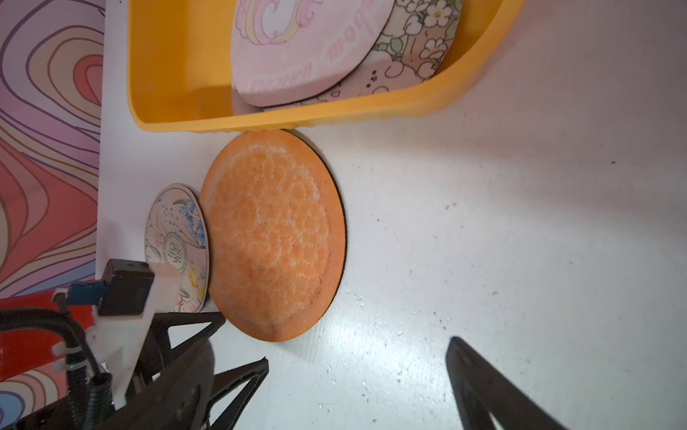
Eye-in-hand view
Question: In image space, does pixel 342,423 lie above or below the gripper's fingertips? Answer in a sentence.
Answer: In the photo, pixel 342,423 is below the gripper's fingertips.

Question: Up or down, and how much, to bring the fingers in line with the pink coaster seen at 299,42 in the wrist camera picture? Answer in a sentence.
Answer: Move 4.7 in up.

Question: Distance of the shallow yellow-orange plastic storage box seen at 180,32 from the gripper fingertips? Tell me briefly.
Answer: Looks like 14.8 in.

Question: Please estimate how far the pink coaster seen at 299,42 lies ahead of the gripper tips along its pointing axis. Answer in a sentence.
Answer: That'd be 7.2 in.

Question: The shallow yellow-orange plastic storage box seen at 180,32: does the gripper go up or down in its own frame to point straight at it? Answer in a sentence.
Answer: In the gripper's frame, pointing straight at the shallow yellow-orange plastic storage box seen at 180,32 requires the gripper to move up.

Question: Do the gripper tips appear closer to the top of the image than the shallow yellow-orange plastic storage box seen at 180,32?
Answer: No.

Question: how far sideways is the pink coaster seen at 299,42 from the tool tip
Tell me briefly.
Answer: For the pink coaster seen at 299,42: 1.3 in left.

